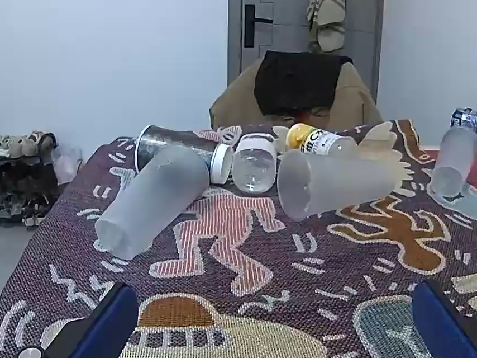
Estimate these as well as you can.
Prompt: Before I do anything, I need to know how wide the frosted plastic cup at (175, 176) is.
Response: 6.8 cm.

